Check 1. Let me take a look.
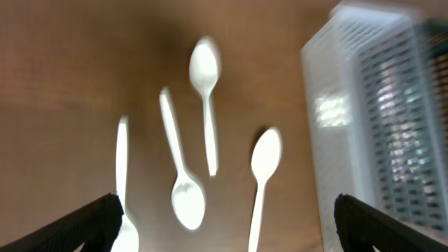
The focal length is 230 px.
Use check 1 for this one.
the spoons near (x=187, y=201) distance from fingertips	18.9 centimeters
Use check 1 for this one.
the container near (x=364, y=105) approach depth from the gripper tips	27.3 centimeters
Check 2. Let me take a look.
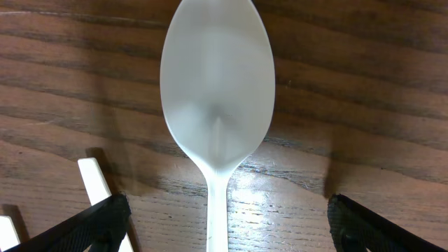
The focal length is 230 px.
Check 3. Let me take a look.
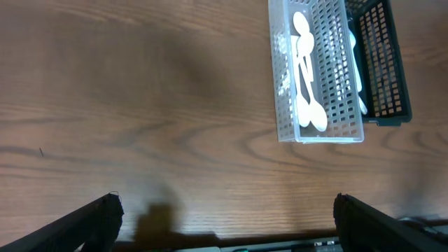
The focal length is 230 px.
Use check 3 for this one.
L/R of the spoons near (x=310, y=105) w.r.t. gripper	Right
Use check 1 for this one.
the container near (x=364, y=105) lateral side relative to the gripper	Right
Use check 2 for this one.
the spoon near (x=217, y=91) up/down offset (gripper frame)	4.8 centimeters up
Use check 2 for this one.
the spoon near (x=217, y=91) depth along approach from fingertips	0.6 centimeters
